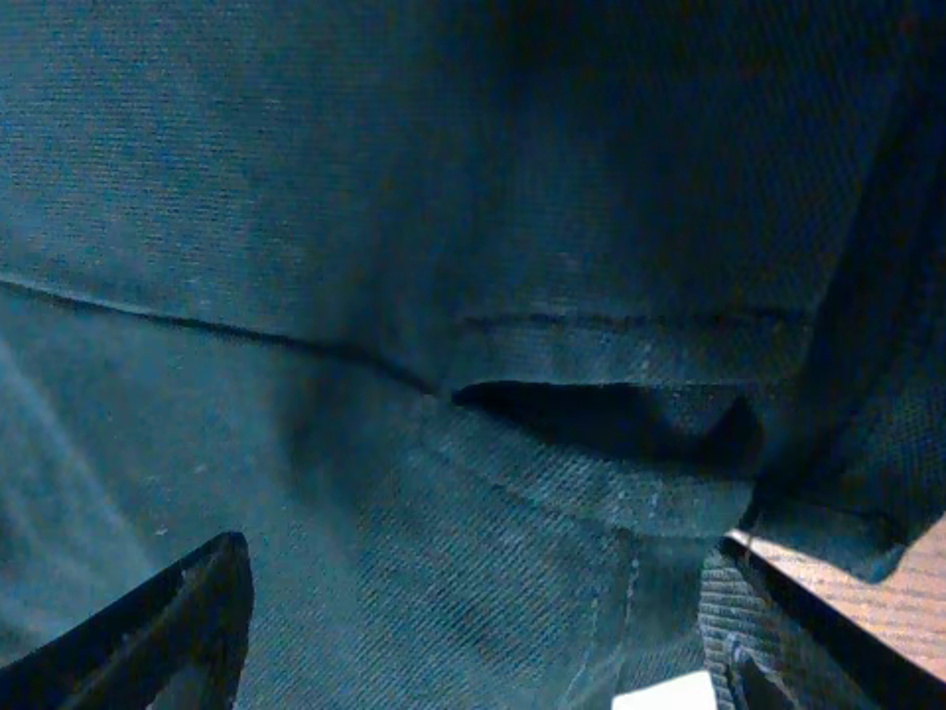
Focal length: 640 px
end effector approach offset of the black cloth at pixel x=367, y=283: 3.2 cm.
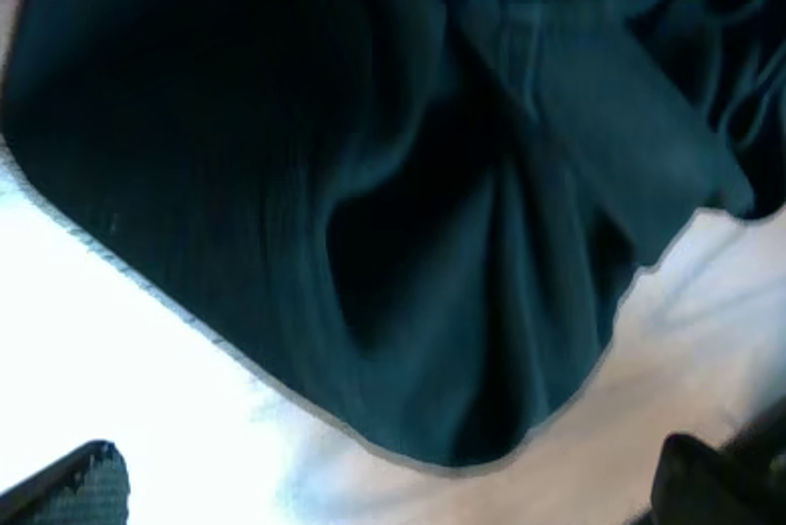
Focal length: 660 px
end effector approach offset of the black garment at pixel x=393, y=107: 5.6 cm.
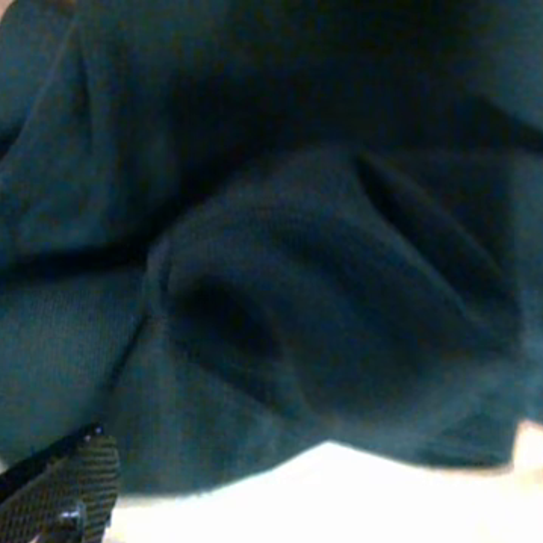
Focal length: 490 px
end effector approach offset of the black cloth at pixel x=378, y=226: 9.3 cm.
